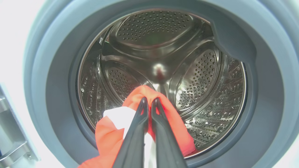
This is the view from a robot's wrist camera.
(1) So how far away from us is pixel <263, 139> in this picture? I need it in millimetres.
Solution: About 129mm
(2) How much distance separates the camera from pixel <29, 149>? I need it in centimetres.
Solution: About 17.6cm
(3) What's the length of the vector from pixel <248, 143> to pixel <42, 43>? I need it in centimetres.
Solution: About 27.9cm
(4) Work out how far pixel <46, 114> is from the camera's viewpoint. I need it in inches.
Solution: About 6.2in
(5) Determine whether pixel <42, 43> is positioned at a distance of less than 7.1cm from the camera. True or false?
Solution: False
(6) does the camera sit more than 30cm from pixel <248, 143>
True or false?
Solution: False
